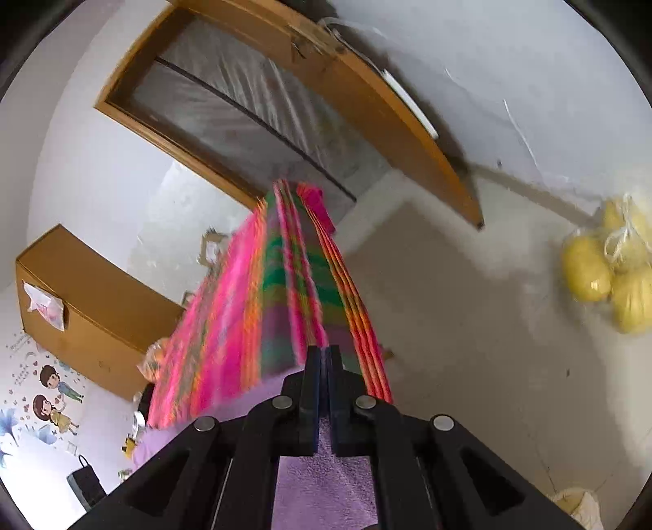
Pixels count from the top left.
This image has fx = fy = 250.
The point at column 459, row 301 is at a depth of 32.6 in.
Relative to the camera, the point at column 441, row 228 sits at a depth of 41.5 in.
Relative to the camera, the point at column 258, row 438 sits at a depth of 2.4 in.
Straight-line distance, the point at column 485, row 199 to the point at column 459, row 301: 19.4 in.
